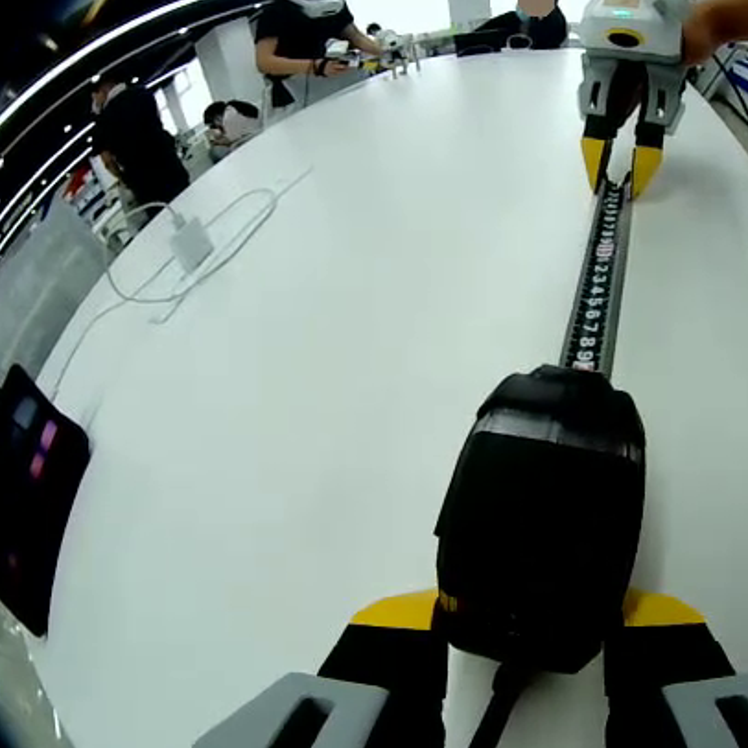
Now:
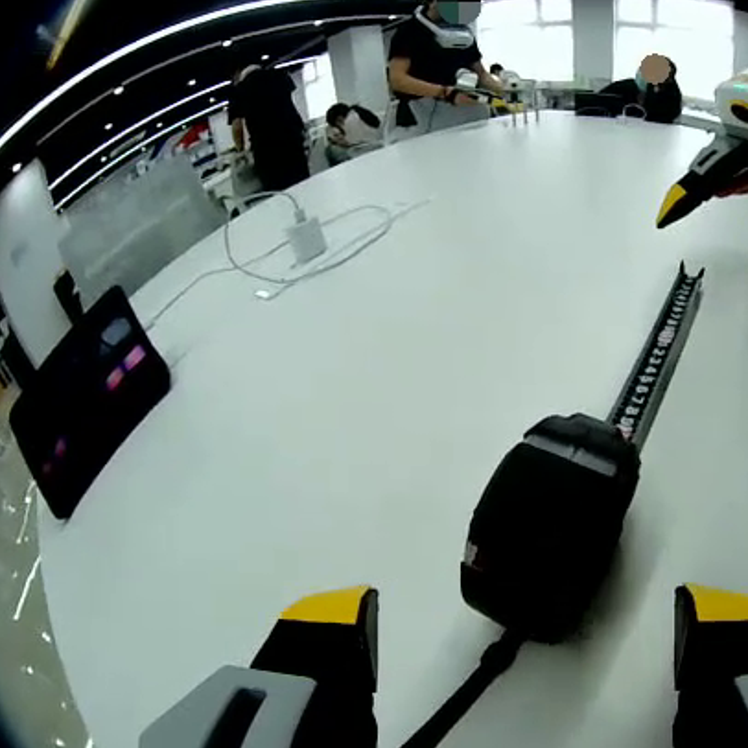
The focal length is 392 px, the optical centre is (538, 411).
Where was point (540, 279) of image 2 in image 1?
[448, 217]
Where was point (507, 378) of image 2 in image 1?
[433, 336]
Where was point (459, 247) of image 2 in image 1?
[352, 206]
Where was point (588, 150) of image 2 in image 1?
[475, 89]
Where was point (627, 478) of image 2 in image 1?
[635, 441]
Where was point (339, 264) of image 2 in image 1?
[229, 259]
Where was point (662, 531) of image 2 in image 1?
[659, 477]
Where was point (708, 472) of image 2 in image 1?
[691, 396]
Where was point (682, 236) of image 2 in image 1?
hidden
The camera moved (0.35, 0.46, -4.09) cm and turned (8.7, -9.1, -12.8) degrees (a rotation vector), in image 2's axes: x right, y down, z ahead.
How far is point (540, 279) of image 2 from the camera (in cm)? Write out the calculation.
In image 1: (448, 217)
Lens distortion: too large to triangulate
Depth by eye ~ 34.9 cm
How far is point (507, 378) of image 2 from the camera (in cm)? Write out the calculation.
In image 1: (433, 336)
Lens distortion: small
Corrected for the turn = (433, 336) rotated by (-8.7, 9.1, 12.8) degrees = (510, 384)
Parallax in y = 384 - 378 = 6 px, too small to triangulate
Depth by eye ~ 26.3 cm
